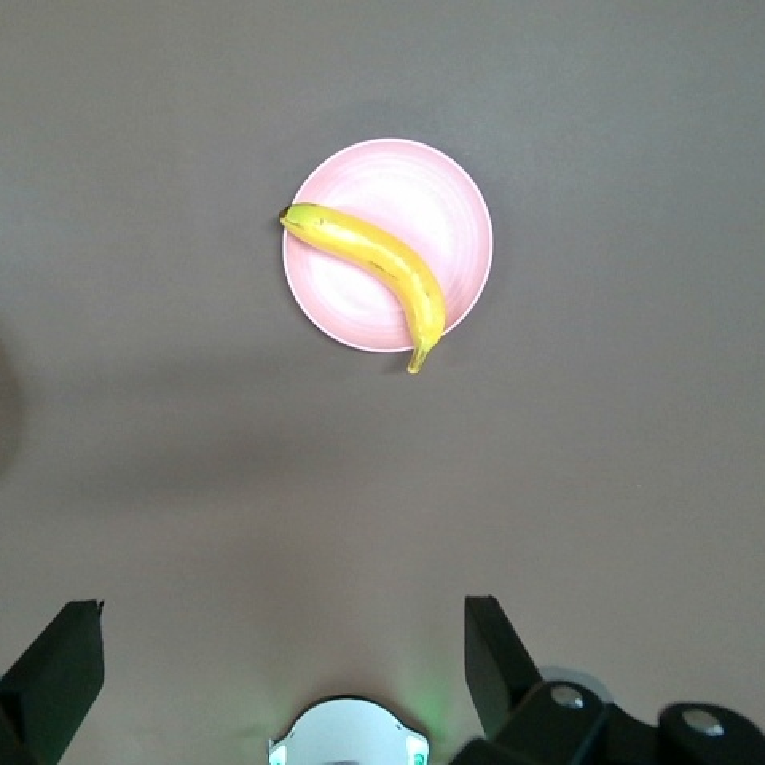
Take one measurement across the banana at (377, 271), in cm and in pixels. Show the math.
Real size ~ 16.5 cm
Edge pixels: (319, 204), (437, 340)
Size in the image = sqrt((437 - 319)**2 + (340 - 204)**2) = 180 px
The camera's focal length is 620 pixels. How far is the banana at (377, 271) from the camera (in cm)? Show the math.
Depth = focal length * real size / size in the image = 620 * 16.5 / 180 = 56.8 cm
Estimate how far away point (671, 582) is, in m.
0.67
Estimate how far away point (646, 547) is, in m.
0.66
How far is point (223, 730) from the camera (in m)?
0.73
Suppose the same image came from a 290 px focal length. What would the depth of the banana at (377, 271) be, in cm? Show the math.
Depth = focal length * real size / size in the image = 290 * 16.5 / 180 = 26.6 cm
